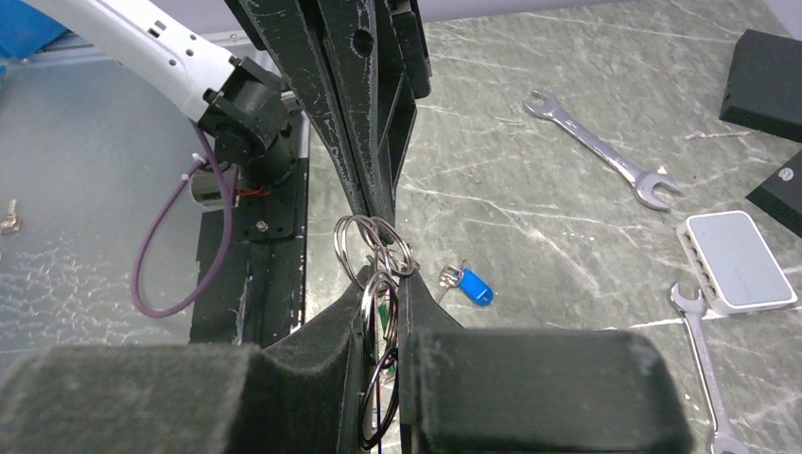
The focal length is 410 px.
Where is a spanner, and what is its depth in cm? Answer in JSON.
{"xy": [644, 180], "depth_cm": 48.2}
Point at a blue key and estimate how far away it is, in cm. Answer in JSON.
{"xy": [477, 290], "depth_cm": 42.9}
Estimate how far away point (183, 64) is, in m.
0.37
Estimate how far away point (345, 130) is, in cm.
16.4
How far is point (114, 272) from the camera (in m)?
0.47
